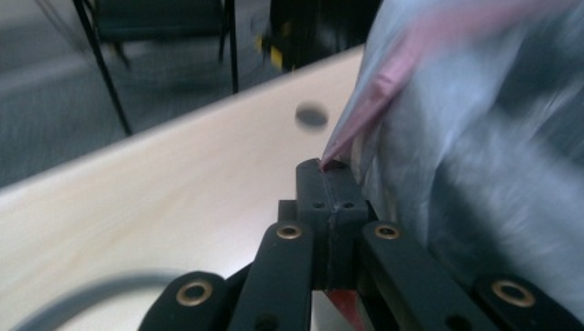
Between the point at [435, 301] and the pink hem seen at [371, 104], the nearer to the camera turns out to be the point at [435, 301].
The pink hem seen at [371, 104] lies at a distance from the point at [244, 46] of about 157.7 centimetres.
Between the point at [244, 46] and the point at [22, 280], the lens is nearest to the point at [22, 280].
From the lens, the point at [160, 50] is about 141.7 centimetres away.
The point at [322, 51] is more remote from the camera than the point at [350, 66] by 97.0 centimetres.
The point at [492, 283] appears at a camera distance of 5.8 centimetres.
